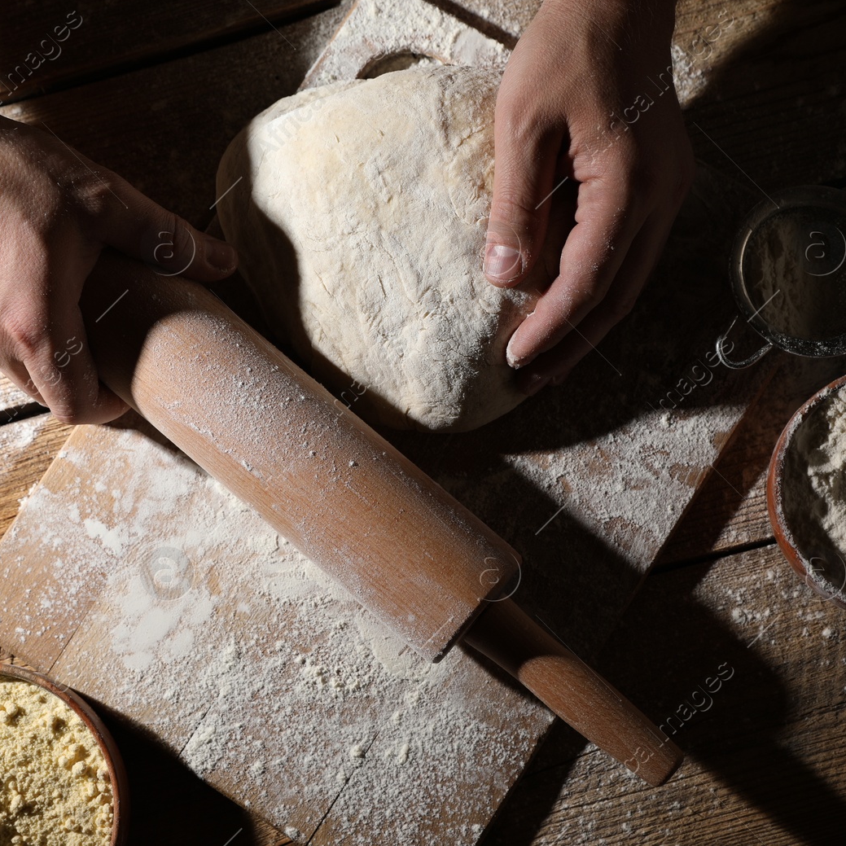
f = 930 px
Question: At what distance from the camera does the ball of raw dough appear?
Answer: 37.1 cm

Question: At what distance from the camera does the wooden rolling pin seen at (x=343, y=492) appear?
Answer: 34.8 cm

Question: Now find how far the rolling pin handle seen at (x=573, y=690) is from the ball of raw dough seen at (x=379, y=243).
Answer: 19.4 cm

Question: What's the range from the camera to the rolling pin handle seen at (x=573, y=690)?
Answer: 36.9 cm

Question: I'd like to know which is nearer the camera: the surface at (x=817, y=717) or the surface at (x=468, y=265).
Answer: the surface at (x=468, y=265)

Question: Along the viewing direction, how far away is the surface at (x=483, y=458)?
Answer: 42.5 cm

Question: Tell me the distance from the camera to the surface at (x=706, y=273).
Answer: 43.0 cm

